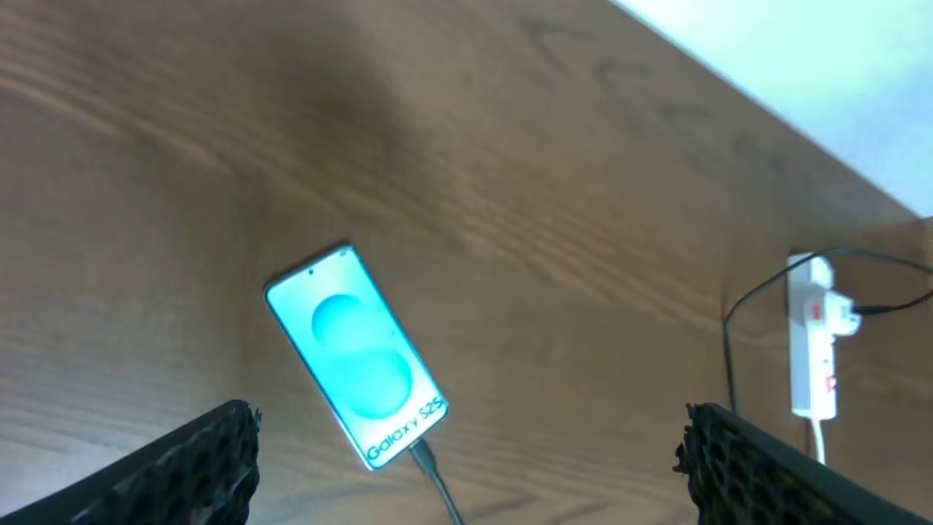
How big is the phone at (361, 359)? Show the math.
Real span ~ 14.6 cm
Opposite edges: (304, 264), (412, 443)
Span in pixels = sqrt((412 - 304)**2 + (443 - 264)**2) = 209 px
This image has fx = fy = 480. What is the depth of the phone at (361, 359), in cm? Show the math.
Distance from the camera = focal length * real span / span in pixels = 480 * 14.6 / 209 = 33.5 cm
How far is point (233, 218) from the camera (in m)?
0.311
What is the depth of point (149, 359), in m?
0.277
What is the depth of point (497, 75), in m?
0.440
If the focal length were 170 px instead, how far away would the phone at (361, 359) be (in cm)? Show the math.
Distance from the camera = focal length * real span / span in pixels = 170 * 14.6 / 209 = 11.9 cm
